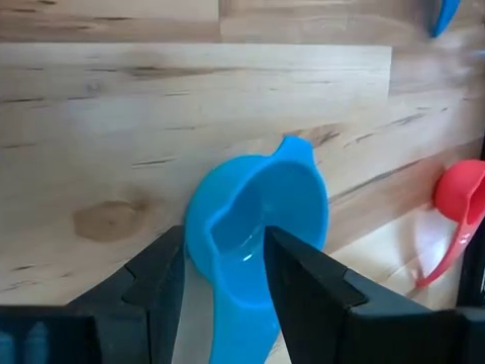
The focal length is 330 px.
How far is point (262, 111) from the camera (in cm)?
16.3
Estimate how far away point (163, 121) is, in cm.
13.4
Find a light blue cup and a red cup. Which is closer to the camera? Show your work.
Light blue cup: at (261, 191), depth ~ 15.7 cm
Red cup: at (467, 186), depth ~ 27.7 cm
Compare the depths: 15.7 < 27.7
Closer to the camera: light blue cup
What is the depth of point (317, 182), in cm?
14.4
